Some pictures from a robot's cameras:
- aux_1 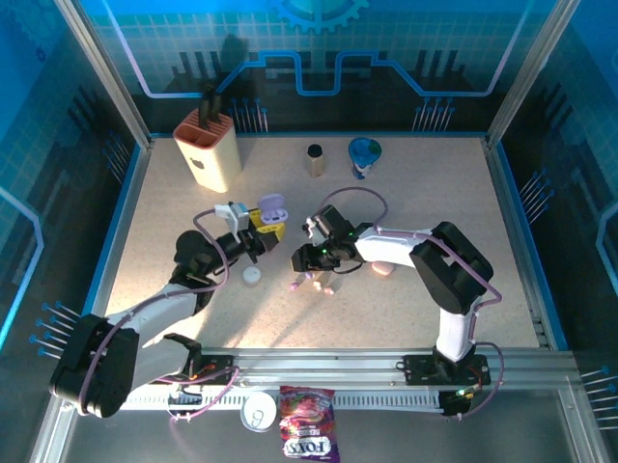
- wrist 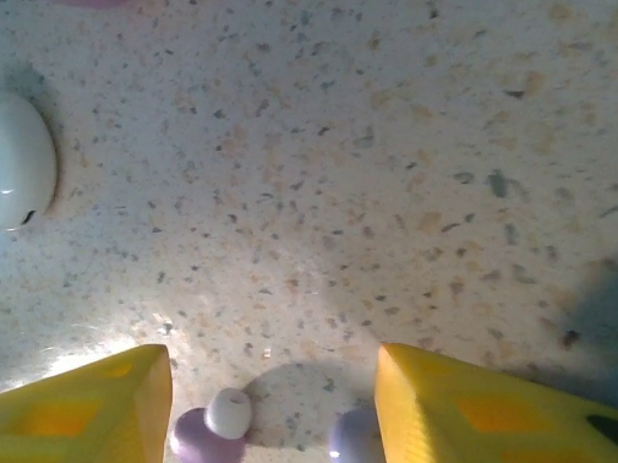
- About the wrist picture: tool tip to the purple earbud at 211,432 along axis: 15 mm.
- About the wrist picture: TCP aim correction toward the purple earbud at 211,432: Left 16 mm and down 39 mm.
